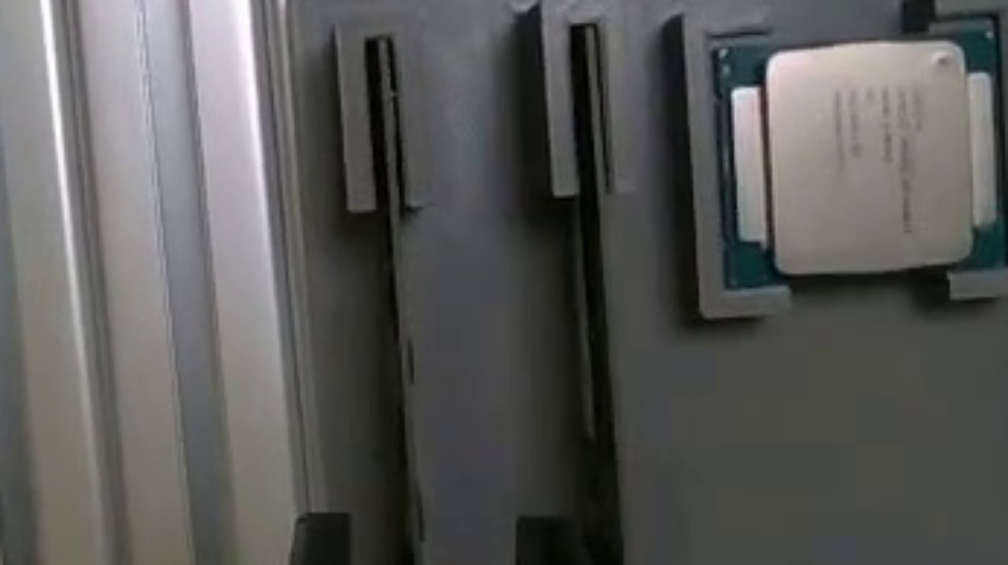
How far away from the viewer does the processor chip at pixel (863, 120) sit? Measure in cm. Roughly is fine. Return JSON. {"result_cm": 21}
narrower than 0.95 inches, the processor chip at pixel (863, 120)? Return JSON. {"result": false}
